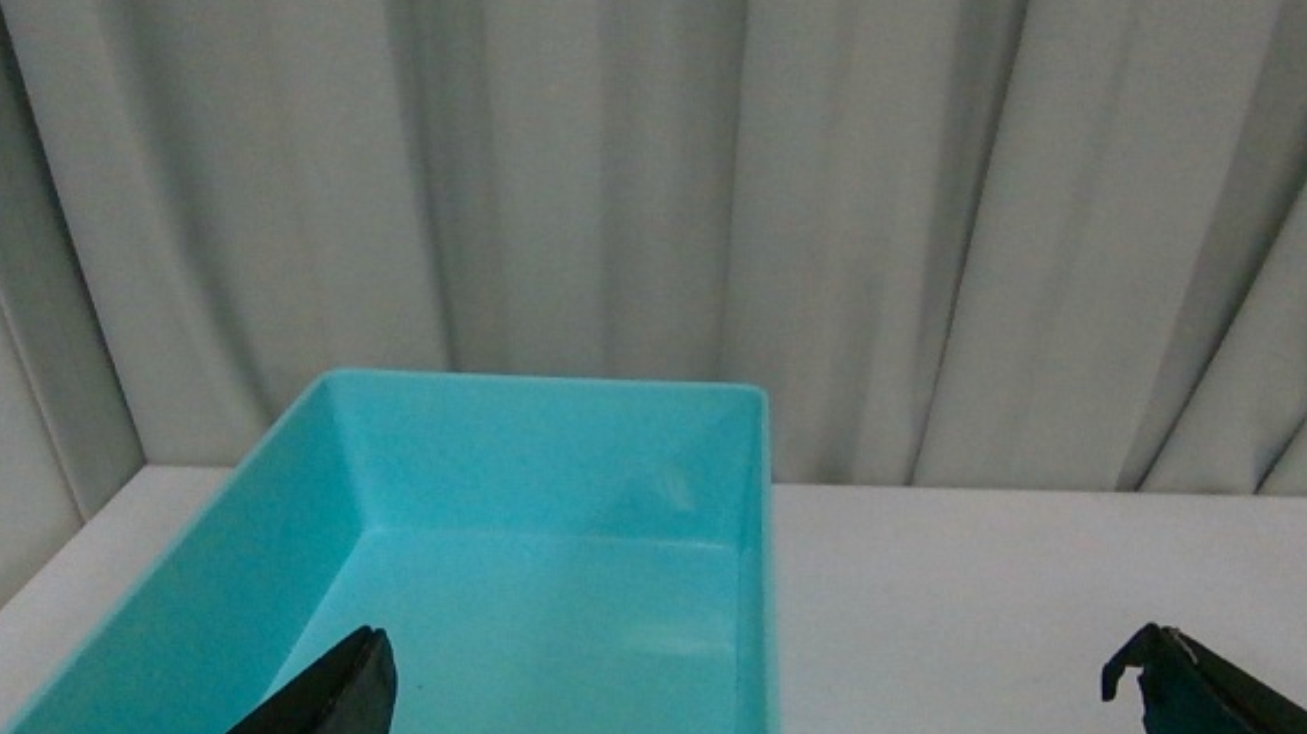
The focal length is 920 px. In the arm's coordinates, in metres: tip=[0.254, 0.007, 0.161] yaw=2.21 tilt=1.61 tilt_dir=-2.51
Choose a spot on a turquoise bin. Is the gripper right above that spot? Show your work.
Turquoise bin: pixel (553, 541)
Spot straight below the gripper: below the image
Offset right in the image ~ -0.065 m
Offset up in the image ~ 0.365 m
Image right, in the arm's axes = (cos(yaw), sin(yaw)) = (cos(2.21), sin(2.21)) = (-0.597, 0.803)
Image up, in the arm's axes = (-sin(yaw), cos(yaw)) = (-0.803, -0.597)
Move = offset right * image right + offset up * image up = -0.065 * (-0.597, 0.803) + 0.365 * (-0.803, -0.597) = (-0.254, -0.270) m
Target = tip + move = (0.254, 0.007) + (-0.254, -0.270) = (0.000, -0.263) m
Distance to move = sqrt((-0.254)**2 + (-0.270)**2) = 0.371 m
Lined up (within 0.02 m)? 0.371 >= 0.02, so no
